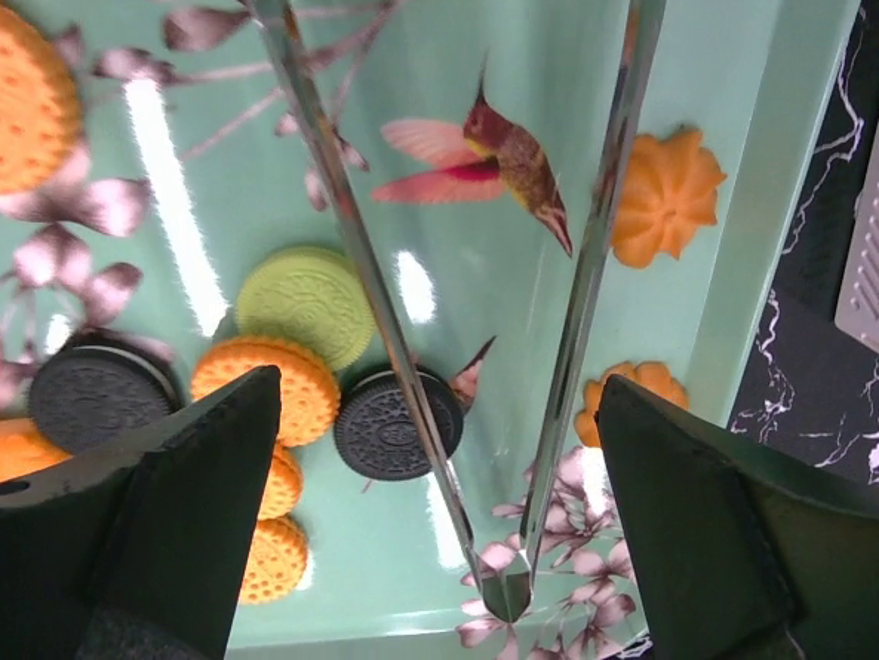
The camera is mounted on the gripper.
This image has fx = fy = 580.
Which direction, right or left, takes the gripper closer to the black cookie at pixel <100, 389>?
Answer:
left
Does 9cm of forward motion overshoot the mint-green tray at pixel <186, 110>, in terms of where the gripper's fingertips end up? Yes or no?
Answer:
yes
Going sideways, which direction moves the gripper toward the mint-green tray at pixel <186, 110>: right or left?
Answer:
left
